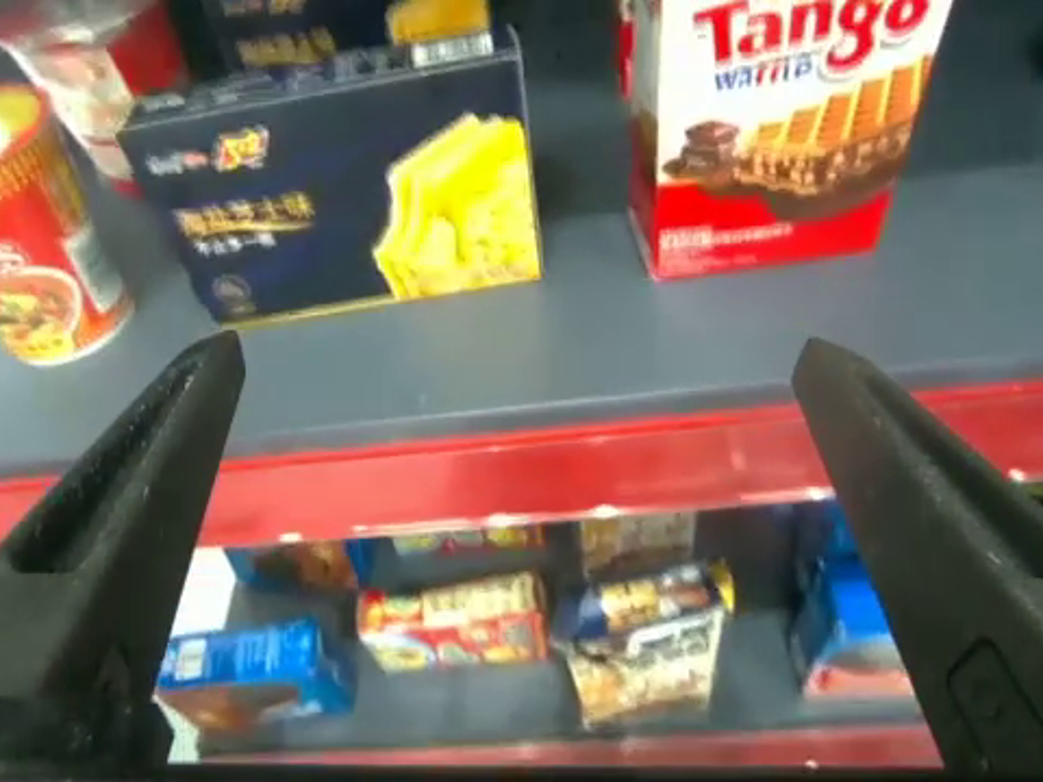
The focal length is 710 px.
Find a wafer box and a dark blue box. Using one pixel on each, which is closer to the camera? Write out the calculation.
Wafer box: pixel (778, 120), depth ≈ 26.6 cm
Dark blue box: pixel (355, 185), depth ≈ 29.4 cm
Comparison: 26.6 < 29.4
Answer: wafer box
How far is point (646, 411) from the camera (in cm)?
28.1
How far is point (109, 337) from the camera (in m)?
0.360
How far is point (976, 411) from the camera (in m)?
0.265
